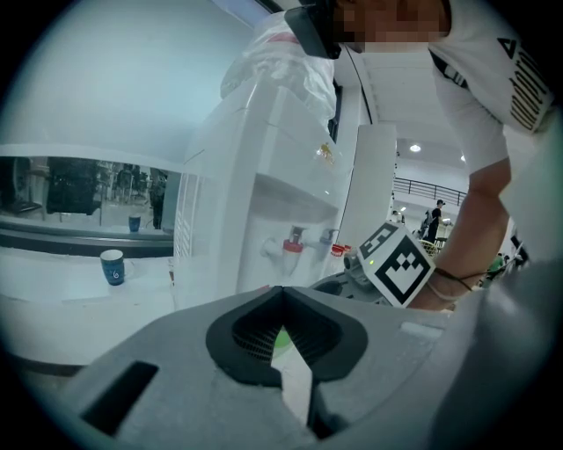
(1) What's the camera depth reading for pixel [385, 140] in millimeters? Roughly is fine.
Solution: 1025 mm.
(2) What's the camera depth reading for pixel [292, 332] in millimeters? Roughly is fine.
Solution: 82 mm.
(3) What's the camera depth reading for pixel [383, 206] in millimeters? Roughly is fine.
Solution: 1054 mm.
(4) What's the camera depth reading for pixel [373, 217] in millimeters? Roughly is fine.
Solution: 1113 mm.
(5) What's the camera depth reading for pixel [369, 215] in millimeters? Roughly is fine.
Solution: 1141 mm.
(6) What's the camera depth reading for pixel [164, 226] in millimeters? Roughly is fine.
Solution: 649 mm.
(7) What depth would a depth sensor at the camera report for pixel [358, 184] in millimeters? Roughly is fine.
Solution: 1218 mm.
